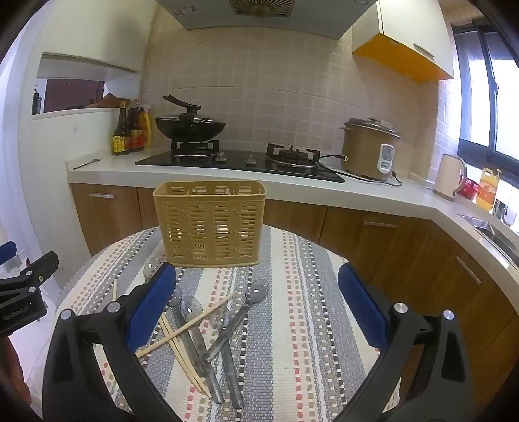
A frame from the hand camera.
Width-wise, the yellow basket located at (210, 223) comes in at 178 millimeters.
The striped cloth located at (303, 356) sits 208 millimeters from the camera.
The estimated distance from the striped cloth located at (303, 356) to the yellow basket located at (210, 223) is 248 millimeters.
